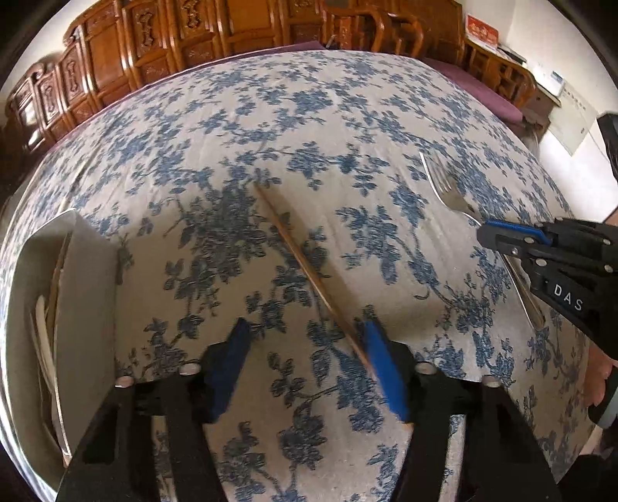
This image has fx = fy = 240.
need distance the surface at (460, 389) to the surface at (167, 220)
Approximately 20 centimetres.
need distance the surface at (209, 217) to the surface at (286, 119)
Approximately 14 centimetres.
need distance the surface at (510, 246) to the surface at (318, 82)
Approximately 31 centimetres.
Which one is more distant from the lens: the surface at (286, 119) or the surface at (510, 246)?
The surface at (286, 119).
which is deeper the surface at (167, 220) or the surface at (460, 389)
The surface at (167, 220).
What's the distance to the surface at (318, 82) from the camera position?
Approximately 26 centimetres.
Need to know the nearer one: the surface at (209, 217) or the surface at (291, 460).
The surface at (291, 460).
